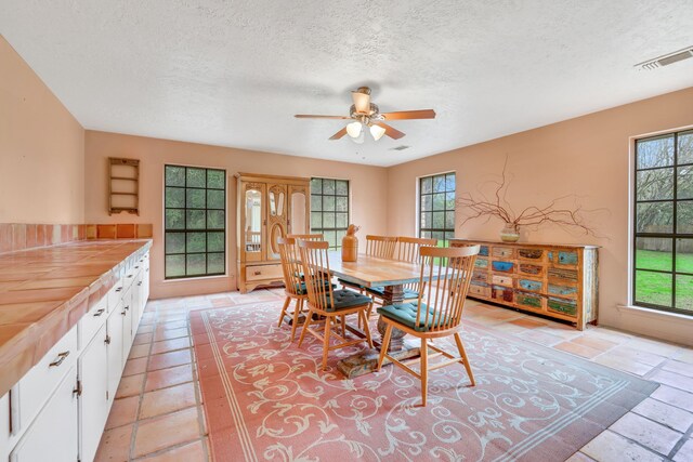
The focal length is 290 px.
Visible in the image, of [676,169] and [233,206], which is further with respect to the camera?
[233,206]

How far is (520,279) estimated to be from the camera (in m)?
3.76

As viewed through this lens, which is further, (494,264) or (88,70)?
(494,264)

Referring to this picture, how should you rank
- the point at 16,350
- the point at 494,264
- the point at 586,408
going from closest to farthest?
the point at 16,350 → the point at 586,408 → the point at 494,264

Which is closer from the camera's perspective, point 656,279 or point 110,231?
point 656,279

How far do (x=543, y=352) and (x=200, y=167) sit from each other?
506 centimetres

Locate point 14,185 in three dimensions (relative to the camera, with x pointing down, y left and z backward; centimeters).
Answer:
(-34, 251, -222)

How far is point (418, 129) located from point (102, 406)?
13.2 feet

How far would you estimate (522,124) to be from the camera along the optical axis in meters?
3.82

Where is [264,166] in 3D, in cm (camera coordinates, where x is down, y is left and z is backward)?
(-115, 145, -521)

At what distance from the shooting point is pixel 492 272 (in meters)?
4.09

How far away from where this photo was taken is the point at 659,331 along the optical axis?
9.72 ft

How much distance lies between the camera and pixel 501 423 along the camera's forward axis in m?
1.71

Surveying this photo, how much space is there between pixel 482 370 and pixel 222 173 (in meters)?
4.56

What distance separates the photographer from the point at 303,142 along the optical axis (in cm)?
459

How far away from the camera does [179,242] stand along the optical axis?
15.2 ft

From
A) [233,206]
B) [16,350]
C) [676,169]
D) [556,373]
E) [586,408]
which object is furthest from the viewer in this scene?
[233,206]

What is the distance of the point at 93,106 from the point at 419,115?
3489 mm

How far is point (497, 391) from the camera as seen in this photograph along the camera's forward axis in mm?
2045

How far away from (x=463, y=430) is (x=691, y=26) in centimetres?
296

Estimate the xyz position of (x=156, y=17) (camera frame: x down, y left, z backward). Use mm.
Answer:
(-1349, 1202, -1860)

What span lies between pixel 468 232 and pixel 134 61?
4.67 metres

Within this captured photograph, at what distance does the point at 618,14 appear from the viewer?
5.98 ft
